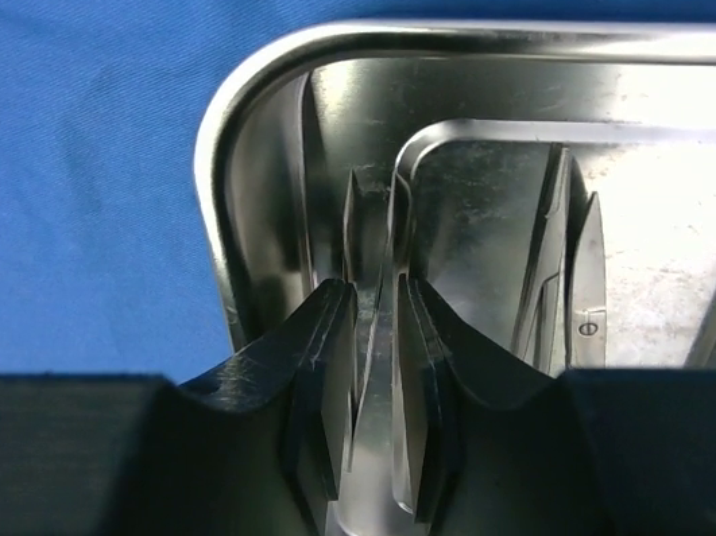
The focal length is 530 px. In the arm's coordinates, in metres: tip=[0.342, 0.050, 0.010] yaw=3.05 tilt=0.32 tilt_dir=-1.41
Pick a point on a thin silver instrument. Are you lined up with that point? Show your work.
Thin silver instrument: at (371, 356)
Where the gripper would land: (365, 281)
Offset right in the picture: about 0.002 m
Offset up in the picture: about -0.029 m
Picture right, in the arm's axes = (cos(yaw), sin(yaw)) = (cos(3.05), sin(3.05)) = (-0.996, 0.091)
Picture up, in the arm's axes = (-sin(yaw), cos(yaw)) = (-0.091, -0.996)
Move = offset right * picture right + offset up * picture up = 0.002 * (-0.996, 0.091) + (-0.029) * (-0.091, -0.996) = (0.001, 0.029) m
Goal = tip + move = (0.342, 0.050) + (0.001, 0.029) = (0.343, 0.079) m
Distance to move = sqrt(0.001^2 + 0.029^2) = 0.029 m
Lined up (within 0.02 m)? 0.029 >= 0.02, so no
